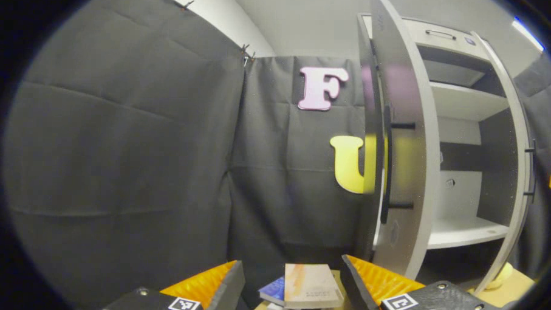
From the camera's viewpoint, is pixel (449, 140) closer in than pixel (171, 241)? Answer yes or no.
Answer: Yes
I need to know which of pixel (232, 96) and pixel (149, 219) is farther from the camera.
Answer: pixel (232, 96)
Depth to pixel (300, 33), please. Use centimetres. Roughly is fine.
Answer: 237
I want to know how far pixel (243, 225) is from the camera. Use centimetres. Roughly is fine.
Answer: 97
